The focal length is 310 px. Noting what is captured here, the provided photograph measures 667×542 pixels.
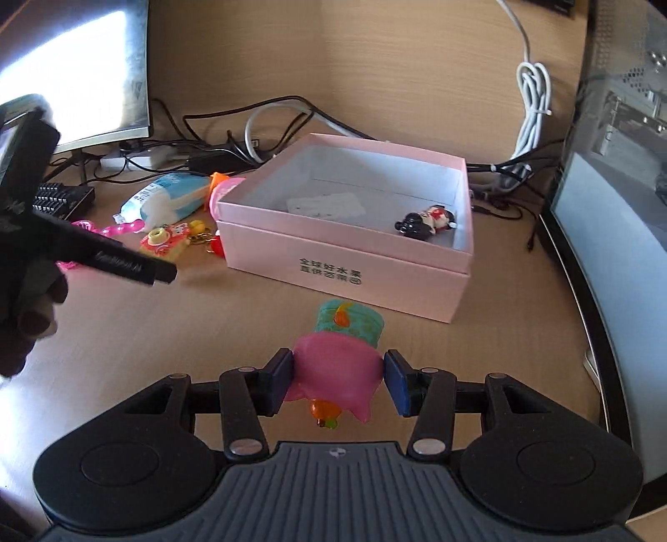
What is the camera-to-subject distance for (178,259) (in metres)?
0.282

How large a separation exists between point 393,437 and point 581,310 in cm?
19.9

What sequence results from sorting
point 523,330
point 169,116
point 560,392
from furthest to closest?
point 169,116 → point 523,330 → point 560,392

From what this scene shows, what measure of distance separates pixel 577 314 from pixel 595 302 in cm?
4.9

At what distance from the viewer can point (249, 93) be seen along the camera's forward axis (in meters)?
0.407

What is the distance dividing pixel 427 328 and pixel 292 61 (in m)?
0.397

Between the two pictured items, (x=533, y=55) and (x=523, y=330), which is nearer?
(x=523, y=330)

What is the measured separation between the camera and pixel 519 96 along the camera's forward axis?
1.004 feet

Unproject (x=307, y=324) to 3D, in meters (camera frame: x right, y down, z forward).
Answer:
(-0.023, 0.032, 0.231)

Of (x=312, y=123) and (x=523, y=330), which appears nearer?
(x=523, y=330)

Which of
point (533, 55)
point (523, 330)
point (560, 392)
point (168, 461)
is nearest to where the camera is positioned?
point (168, 461)

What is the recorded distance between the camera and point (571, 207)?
268mm

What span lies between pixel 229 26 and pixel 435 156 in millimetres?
369

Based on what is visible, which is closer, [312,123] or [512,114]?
[512,114]

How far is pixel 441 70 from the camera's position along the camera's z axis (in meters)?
0.320

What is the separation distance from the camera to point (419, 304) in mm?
229

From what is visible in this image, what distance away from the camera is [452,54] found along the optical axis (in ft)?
0.987

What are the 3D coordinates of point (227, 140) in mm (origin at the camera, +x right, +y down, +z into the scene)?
(-188, -241, 469)

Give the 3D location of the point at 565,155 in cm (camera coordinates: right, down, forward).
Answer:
(26.5, -14.8, 27.0)

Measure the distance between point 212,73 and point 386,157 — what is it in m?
0.324

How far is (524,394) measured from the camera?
0.239ft

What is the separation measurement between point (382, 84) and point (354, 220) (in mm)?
212

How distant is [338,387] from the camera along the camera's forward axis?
120 mm
